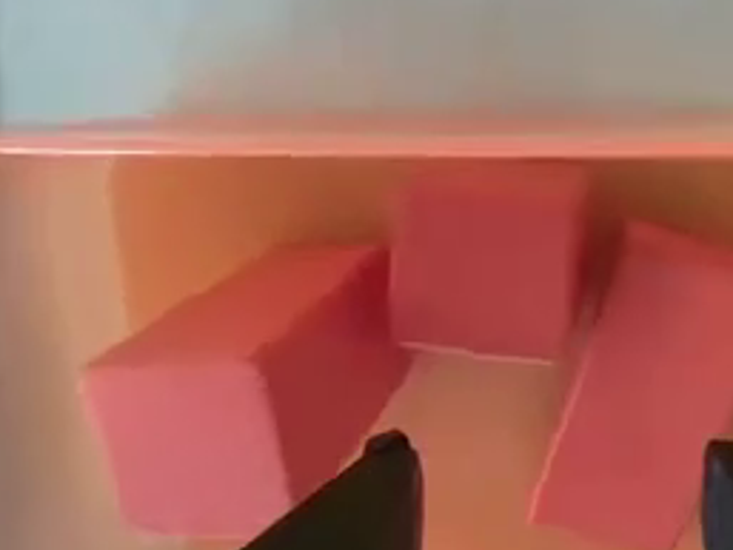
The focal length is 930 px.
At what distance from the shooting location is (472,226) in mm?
147

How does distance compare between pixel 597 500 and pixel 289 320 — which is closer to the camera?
pixel 289 320

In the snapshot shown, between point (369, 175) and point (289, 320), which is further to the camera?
point (369, 175)

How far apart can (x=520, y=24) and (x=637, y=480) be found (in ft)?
0.283

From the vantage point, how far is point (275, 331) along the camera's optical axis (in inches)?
5.66

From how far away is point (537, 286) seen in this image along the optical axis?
14.6cm

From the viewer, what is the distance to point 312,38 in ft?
0.592

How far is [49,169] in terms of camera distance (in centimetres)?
20.7

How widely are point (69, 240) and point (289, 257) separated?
5.6cm

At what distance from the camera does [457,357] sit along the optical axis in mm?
192

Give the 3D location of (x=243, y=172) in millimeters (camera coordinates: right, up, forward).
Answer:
(-24, 21, 193)

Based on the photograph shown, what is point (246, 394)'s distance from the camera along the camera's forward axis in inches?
5.41

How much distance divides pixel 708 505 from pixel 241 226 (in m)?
0.123

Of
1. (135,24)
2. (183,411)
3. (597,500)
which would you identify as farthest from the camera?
(135,24)

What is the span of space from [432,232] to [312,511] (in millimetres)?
72

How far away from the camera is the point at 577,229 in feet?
0.476

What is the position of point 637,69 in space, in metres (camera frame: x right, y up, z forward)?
(0.049, 0.037, 0.162)

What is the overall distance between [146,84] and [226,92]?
1.7cm

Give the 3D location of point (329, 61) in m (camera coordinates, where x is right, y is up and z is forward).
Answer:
(-0.006, 0.041, 0.181)

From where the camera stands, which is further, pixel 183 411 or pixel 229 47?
pixel 229 47

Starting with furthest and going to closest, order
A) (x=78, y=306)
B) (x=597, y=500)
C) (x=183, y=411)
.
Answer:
1. (x=78, y=306)
2. (x=597, y=500)
3. (x=183, y=411)

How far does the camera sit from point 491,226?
146 millimetres

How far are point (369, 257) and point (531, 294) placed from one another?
3.8cm
